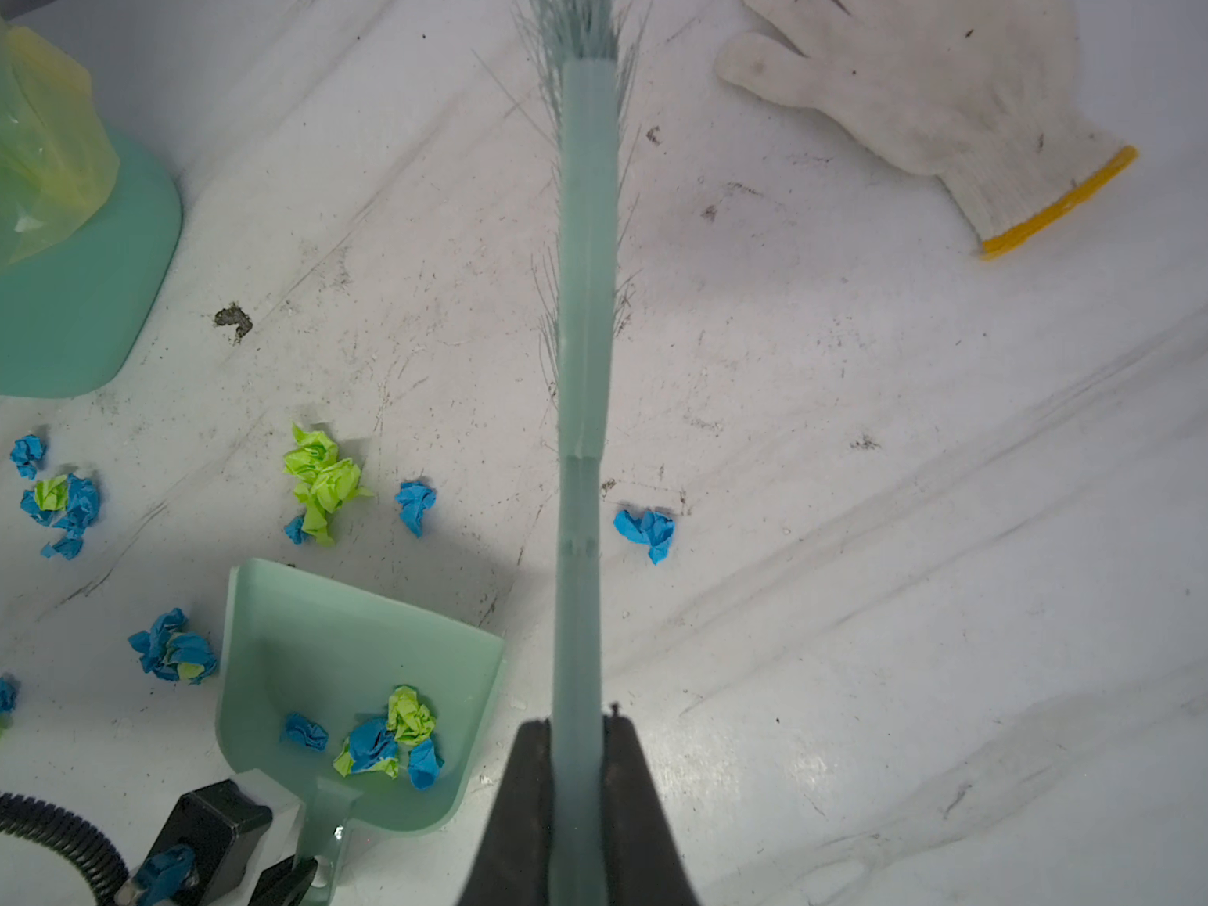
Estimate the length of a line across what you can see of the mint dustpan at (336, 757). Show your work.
Actual span ~ 14.6 cm
Edge pixels: (215, 718), (460, 797)
Span in the image = sqrt((460 - 215)**2 + (797 - 718)**2) = 257 px
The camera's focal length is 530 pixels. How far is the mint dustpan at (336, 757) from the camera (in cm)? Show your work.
Depth = focal length * actual span / span in the image = 530 * 14.6 / 257 = 30.1 cm
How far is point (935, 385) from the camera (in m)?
0.27
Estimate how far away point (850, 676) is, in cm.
27.3
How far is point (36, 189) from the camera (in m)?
0.28
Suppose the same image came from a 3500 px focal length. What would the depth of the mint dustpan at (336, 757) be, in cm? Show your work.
Depth = focal length * actual span / span in the image = 3500 * 14.6 / 257 = 198.8 cm
